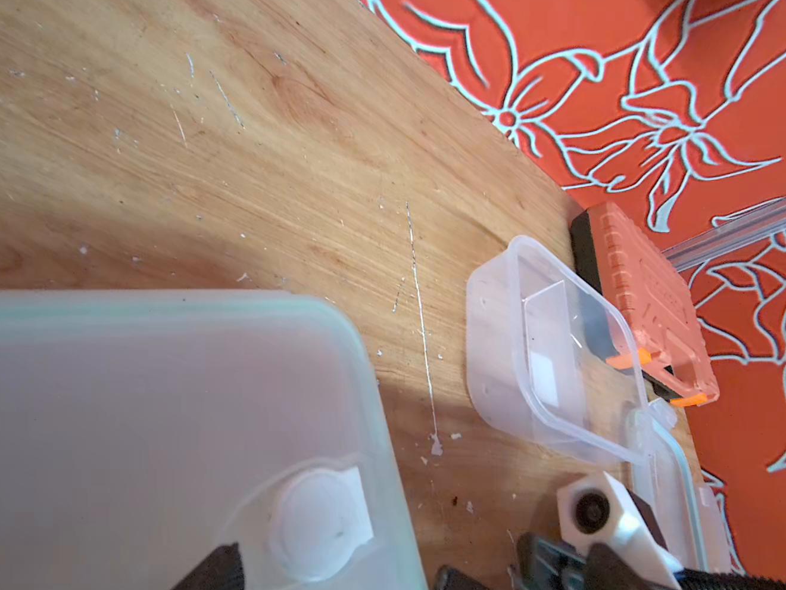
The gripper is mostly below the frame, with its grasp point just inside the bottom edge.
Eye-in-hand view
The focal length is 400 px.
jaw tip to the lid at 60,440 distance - 12.7 cm
